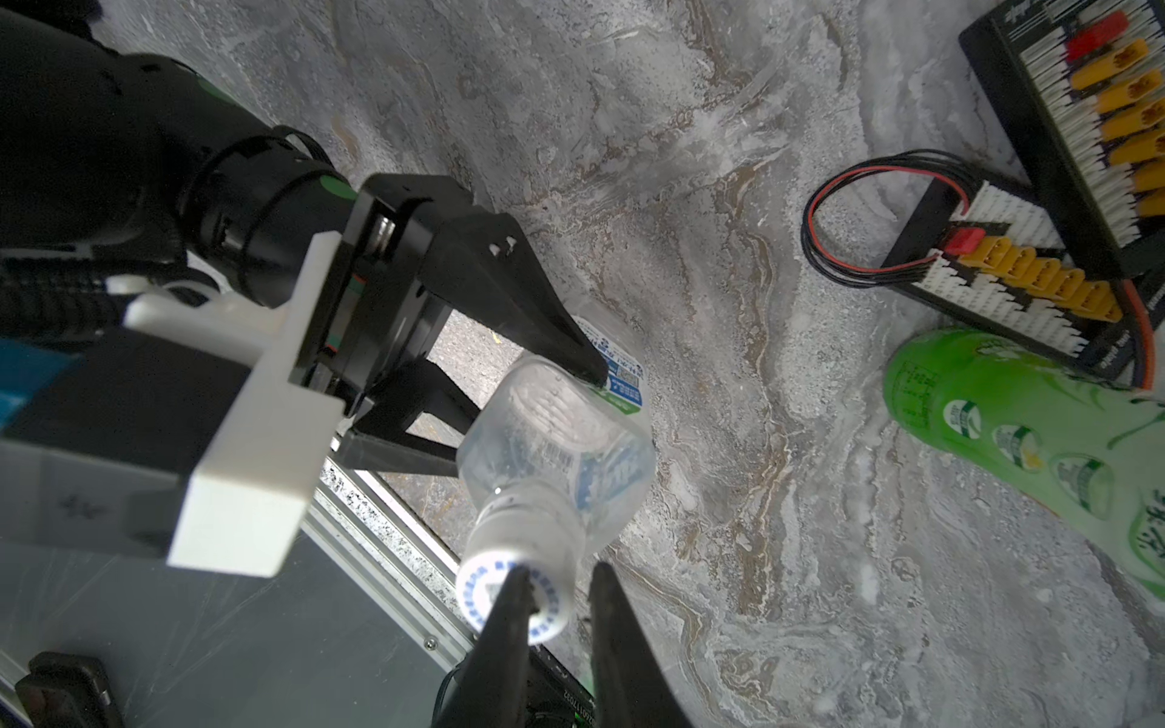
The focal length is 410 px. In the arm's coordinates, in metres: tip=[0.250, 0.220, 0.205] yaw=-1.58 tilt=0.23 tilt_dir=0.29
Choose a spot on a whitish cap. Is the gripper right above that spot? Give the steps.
Whitish cap: at (480, 589)
Spot straight below the gripper: (567, 584)
Error right in the picture ≈ -0.020 m
Error up in the picture ≈ -0.001 m
Picture right, in the arm's axes = (cos(yaw), sin(yaw)) = (cos(-1.58), sin(-1.58)) = (-0.009, -1.000)
Picture up, in the arm's axes = (-sin(yaw), cos(yaw)) = (1.000, -0.009)
Move = error right × picture right + error up × picture up = -0.020 × (-0.009, -1.000) + (-0.001) × (1.000, -0.009) = (-0.001, 0.020) m
Target = tip + move = (0.250, 0.220) + (-0.001, 0.020) = (0.249, 0.240) m
Distance to move = √((-0.001)² + 0.020²) = 0.02002 m
Lined up (within 0.02 m)? 0.02002 ≥ 0.02, so no
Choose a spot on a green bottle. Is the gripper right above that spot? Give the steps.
Green bottle: at (1008, 441)
Spot straight below the gripper: (567, 584)
Error right in the picture ≈ 0.191 m
Error up in the picture ≈ -0.003 m
Picture right, in the arm's axes = (cos(yaw), sin(yaw)) = (cos(-1.58), sin(-1.58)) = (-0.009, -1.000)
Picture up, in the arm's axes = (-sin(yaw), cos(yaw)) = (1.000, -0.009)
Move = error right × picture right + error up × picture up = 0.191 × (-0.009, -1.000) + (-0.003) × (1.000, -0.009) = (-0.005, -0.191) m
Target = tip + move = (0.250, 0.220) + (-0.005, -0.191) = (0.245, 0.029) m
Distance to move = √((-0.005)² + (-0.191)²) = 0.191 m
Lined up (within 0.02 m)? 0.191 ≥ 0.02, so no
